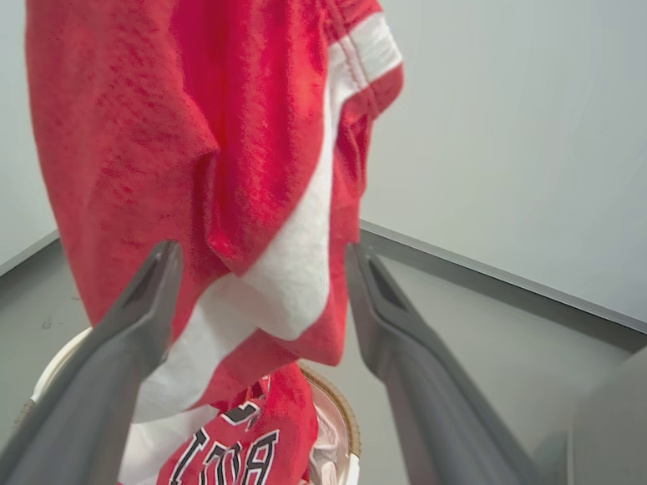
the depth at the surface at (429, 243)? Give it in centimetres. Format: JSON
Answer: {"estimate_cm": 75.4}
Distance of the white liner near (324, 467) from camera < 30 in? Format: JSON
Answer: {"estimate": true}
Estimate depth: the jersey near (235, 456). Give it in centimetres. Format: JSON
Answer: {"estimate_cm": 37.4}
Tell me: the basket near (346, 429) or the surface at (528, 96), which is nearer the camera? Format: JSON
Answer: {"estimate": "basket near (346, 429)"}
